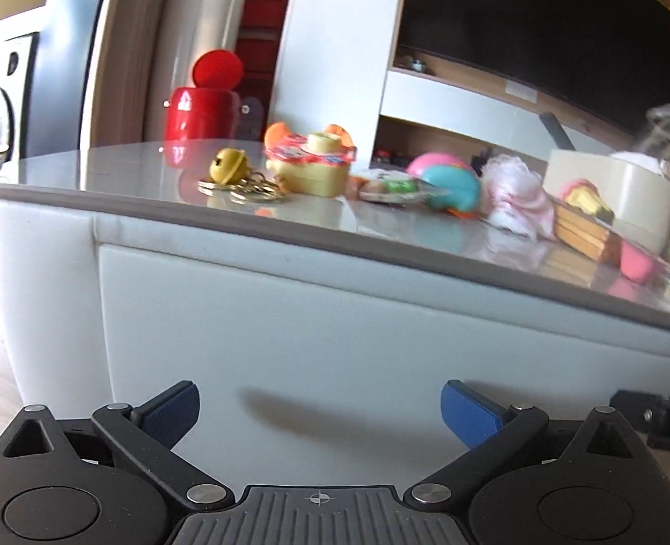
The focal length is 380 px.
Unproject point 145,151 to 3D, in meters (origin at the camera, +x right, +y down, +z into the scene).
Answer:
(-0.167, -0.110, 0.299)

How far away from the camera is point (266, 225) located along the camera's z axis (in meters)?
0.136

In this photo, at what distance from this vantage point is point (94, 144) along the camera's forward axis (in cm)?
107.4

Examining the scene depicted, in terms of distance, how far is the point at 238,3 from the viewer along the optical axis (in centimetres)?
124.2

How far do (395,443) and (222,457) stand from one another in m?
0.093

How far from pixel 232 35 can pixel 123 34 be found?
1.484ft

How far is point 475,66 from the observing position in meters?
1.440

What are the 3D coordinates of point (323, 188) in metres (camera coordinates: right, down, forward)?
(-0.006, -0.043, 0.192)

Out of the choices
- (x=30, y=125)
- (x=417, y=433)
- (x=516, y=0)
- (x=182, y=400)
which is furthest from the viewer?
(x=516, y=0)

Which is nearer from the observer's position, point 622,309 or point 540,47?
point 622,309

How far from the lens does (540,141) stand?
4.676 feet

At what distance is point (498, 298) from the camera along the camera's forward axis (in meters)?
0.138

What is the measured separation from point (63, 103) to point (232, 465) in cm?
146.4

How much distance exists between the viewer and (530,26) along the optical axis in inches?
52.09

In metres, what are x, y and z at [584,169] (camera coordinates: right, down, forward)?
(0.335, -0.142, 0.420)

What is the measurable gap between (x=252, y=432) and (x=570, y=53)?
2.005m

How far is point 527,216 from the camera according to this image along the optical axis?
219 millimetres

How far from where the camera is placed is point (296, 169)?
0.189m

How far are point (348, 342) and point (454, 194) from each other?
0.118 meters

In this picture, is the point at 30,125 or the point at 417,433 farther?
the point at 30,125

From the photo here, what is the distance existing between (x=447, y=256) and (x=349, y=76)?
4.855 feet

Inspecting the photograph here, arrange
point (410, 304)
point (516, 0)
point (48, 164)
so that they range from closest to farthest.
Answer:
point (410, 304) < point (48, 164) < point (516, 0)

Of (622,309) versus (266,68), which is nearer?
(622,309)
